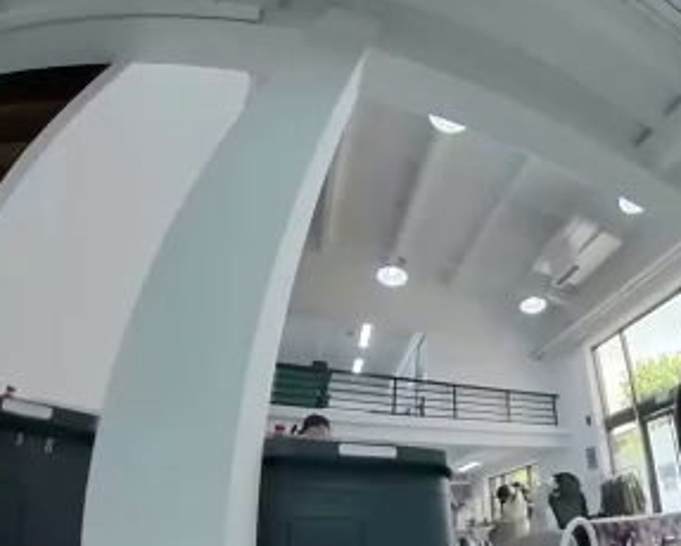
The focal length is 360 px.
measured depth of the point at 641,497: 325cm.
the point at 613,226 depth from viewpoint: 449cm.
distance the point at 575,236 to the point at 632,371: 257cm.
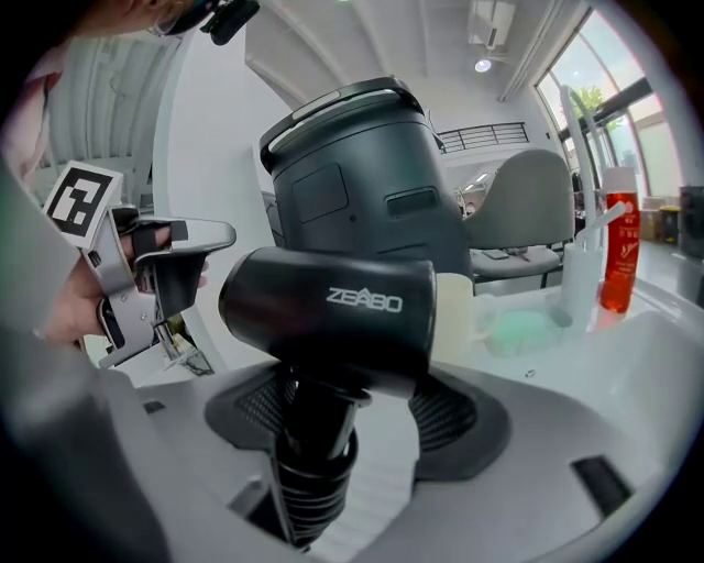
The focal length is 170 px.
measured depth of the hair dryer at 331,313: 8cm.
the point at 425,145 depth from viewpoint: 32cm.
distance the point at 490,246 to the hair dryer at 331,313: 59cm.
